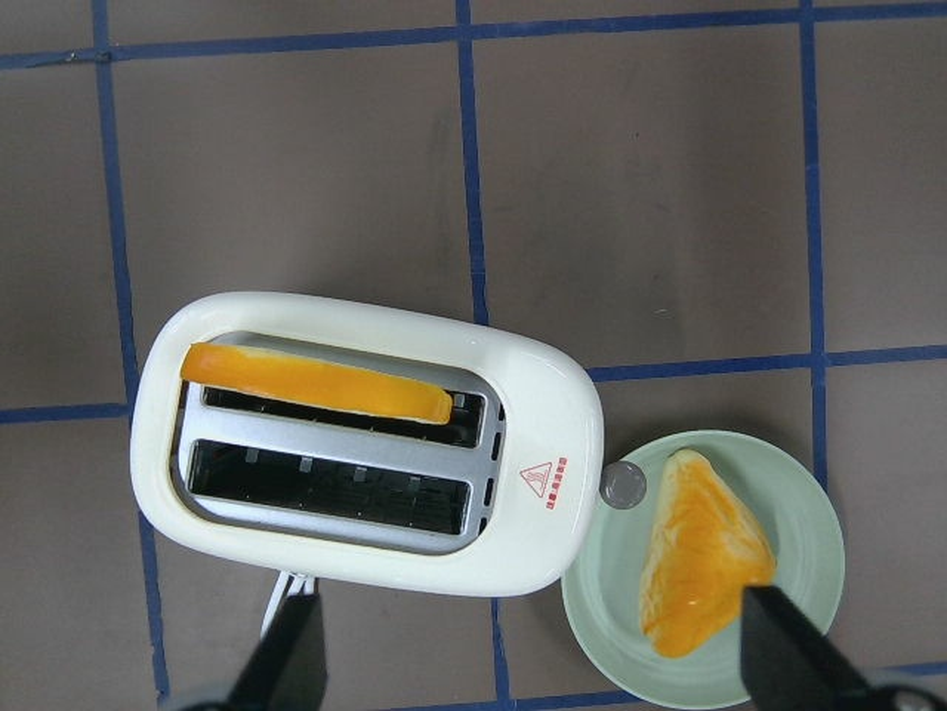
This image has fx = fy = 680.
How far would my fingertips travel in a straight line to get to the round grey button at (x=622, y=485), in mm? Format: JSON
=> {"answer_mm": 196}
